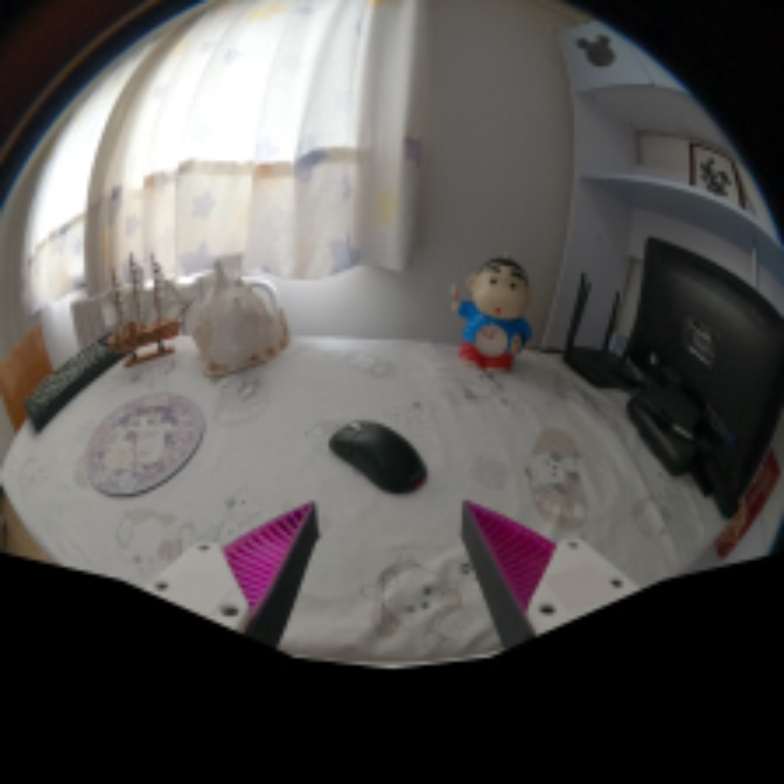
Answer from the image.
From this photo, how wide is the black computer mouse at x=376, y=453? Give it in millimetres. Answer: Best guess: 60 millimetres.
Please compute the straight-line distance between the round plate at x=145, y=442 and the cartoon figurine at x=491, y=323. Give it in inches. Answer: approx 24.0 inches
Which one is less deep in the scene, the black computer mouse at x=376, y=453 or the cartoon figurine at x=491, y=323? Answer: the black computer mouse
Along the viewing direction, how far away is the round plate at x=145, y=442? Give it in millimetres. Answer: Around 314 millimetres.
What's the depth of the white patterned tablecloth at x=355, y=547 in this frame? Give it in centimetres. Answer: 26.2 centimetres or so.
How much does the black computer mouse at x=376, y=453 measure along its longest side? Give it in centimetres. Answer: It's about 11.3 centimetres long.
